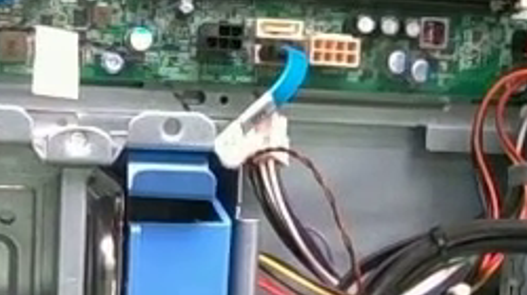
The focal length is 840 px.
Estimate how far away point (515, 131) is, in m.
0.32
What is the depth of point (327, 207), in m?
0.33
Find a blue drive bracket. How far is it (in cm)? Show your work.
Pixel: (180, 226)
Edges: (127, 252), (230, 254)
Apparent size = sqrt((230 - 127)^2 + (254 - 252)^2) = 103 px
True size: about 2.1 cm
Depth = focal length * true size / apparent size = 840 * 2.1 / 103 = 17.1 cm
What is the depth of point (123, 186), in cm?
16.8
